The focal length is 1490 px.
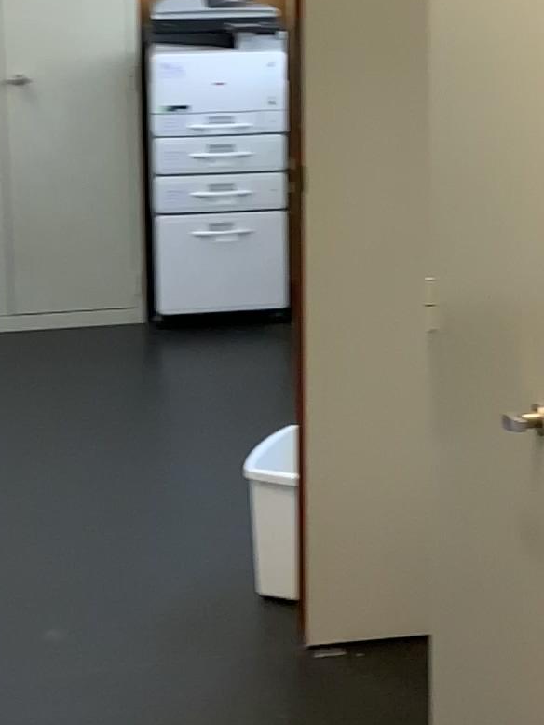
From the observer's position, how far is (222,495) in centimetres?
415

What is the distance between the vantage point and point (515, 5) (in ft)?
6.05

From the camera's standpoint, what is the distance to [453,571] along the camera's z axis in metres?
2.34

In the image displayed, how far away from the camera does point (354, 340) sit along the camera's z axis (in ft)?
10.4

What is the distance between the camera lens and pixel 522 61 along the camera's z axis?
1.84m

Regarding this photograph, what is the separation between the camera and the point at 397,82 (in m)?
3.00

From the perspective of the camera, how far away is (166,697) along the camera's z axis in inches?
124

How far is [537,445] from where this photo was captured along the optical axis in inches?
75.3
